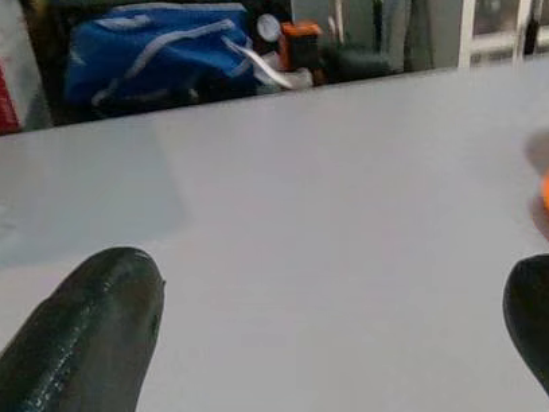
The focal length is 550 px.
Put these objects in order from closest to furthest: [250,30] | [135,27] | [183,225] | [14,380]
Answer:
[14,380] < [183,225] < [135,27] < [250,30]

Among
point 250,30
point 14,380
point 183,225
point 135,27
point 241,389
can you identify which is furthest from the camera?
point 250,30

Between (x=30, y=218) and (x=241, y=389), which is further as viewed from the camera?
(x=30, y=218)

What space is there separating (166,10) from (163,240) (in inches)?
21.86

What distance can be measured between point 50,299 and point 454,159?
0.49m

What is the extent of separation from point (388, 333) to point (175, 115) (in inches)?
21.56

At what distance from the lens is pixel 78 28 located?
842 millimetres

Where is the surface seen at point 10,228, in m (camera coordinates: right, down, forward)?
(-0.222, 0.019, 0.465)

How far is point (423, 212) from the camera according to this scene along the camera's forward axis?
427 mm

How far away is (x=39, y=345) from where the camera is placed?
2.64 inches

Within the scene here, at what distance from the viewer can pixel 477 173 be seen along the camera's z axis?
0.49m

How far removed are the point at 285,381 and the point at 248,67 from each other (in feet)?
2.24

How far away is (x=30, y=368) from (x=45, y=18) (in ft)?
3.80

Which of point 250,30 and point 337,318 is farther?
point 250,30

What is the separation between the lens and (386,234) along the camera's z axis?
399mm

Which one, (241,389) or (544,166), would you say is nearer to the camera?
(241,389)

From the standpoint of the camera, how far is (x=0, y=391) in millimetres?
60

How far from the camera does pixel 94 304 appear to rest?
7.5 centimetres

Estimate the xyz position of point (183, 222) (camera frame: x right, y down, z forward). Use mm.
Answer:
(-74, 14, 448)

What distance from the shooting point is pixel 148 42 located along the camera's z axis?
0.82m

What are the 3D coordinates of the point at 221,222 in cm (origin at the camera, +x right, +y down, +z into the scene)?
(-4.3, 1.4, 44.2)

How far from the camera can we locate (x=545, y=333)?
0.288 ft
